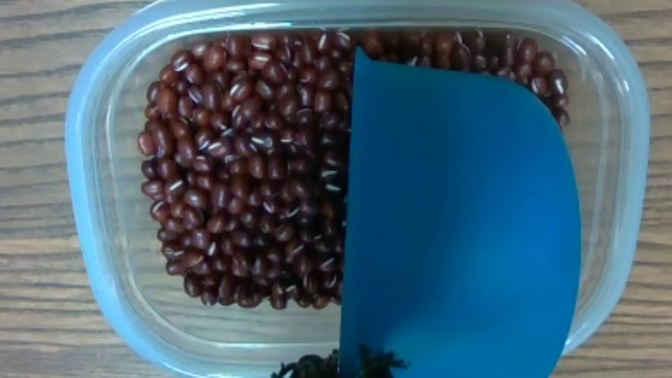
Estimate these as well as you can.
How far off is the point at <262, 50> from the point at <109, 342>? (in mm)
158 millimeters.
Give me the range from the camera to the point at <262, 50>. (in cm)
17.3 centimeters.
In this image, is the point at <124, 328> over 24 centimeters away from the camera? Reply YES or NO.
NO.
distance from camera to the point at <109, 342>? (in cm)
25.4 centimeters.
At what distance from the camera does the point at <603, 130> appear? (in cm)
16.0 centimeters.
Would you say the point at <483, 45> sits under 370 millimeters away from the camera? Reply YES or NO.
YES.
